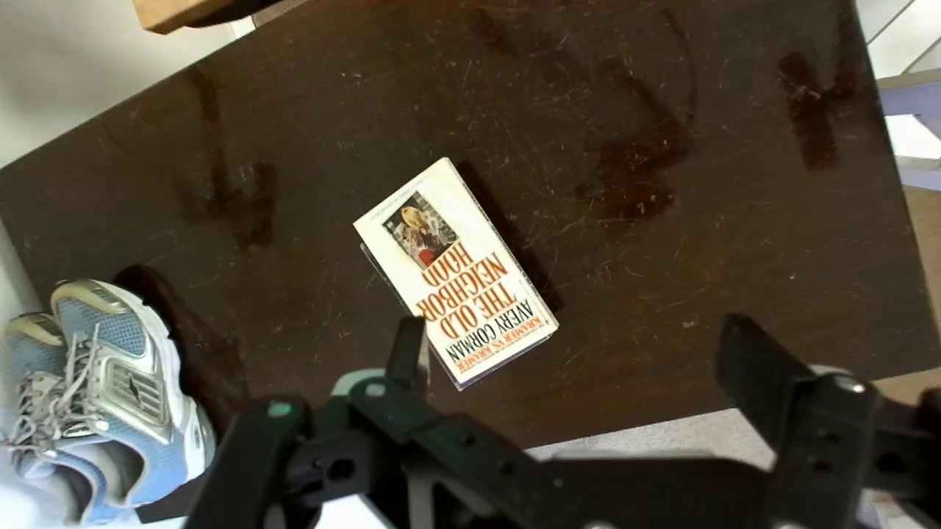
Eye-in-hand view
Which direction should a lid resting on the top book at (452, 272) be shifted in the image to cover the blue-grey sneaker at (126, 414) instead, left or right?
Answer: left
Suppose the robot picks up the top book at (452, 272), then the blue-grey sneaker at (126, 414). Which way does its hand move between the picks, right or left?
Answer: left
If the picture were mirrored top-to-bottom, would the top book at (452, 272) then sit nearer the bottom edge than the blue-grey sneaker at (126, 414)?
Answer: yes
